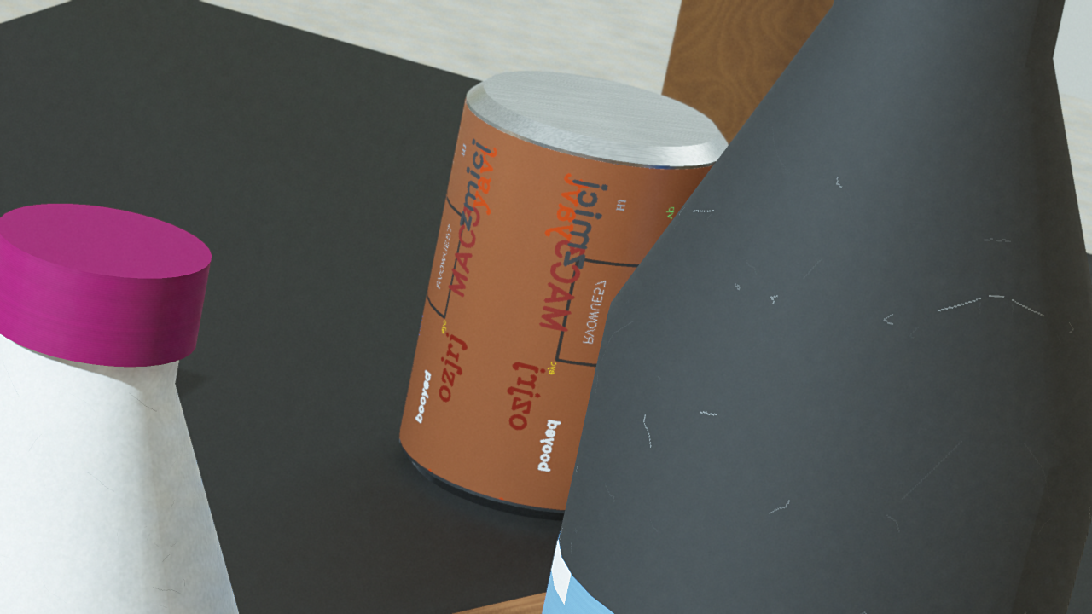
Prompt: Distance of the surface at (159, 291) from the lens? No need to be exact.
Response: 44 centimetres

Prompt: Distance of the can at pixel (538, 274) from the lens? No need to be exact.
Response: 87 centimetres

Prompt: Distance of the surface at (1018, 298) from the lens? No need to be exact.
Response: 45 centimetres

